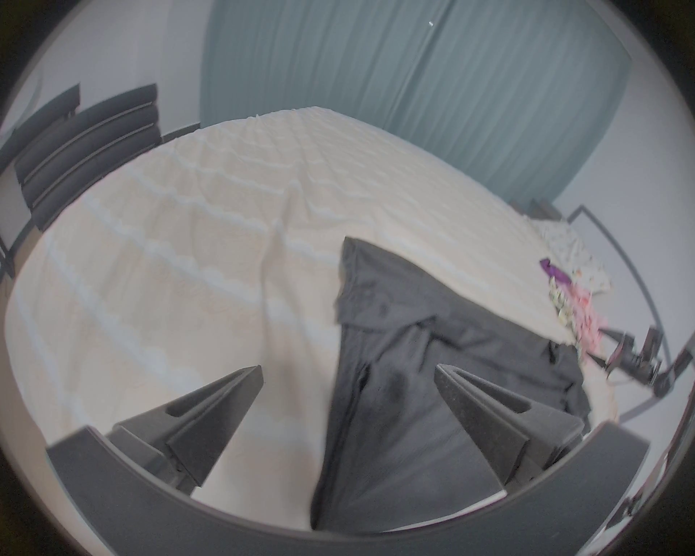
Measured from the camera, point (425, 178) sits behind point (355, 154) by 2.8 in.
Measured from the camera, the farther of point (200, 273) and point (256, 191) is point (256, 191).
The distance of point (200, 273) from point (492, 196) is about 54.9 in.
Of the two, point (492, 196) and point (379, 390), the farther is point (492, 196).
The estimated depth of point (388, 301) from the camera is 6.7 in.
